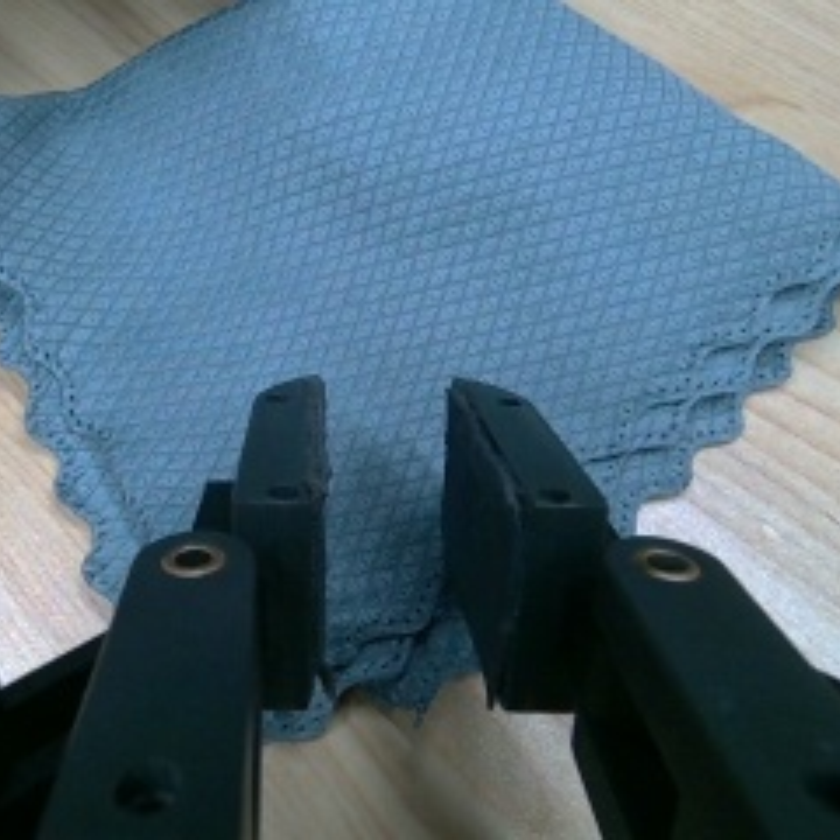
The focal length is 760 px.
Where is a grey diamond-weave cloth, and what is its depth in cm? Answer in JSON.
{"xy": [390, 197], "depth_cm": 12.1}
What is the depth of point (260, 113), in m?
0.133
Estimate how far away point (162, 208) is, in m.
0.130
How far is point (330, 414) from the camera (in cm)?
10.5
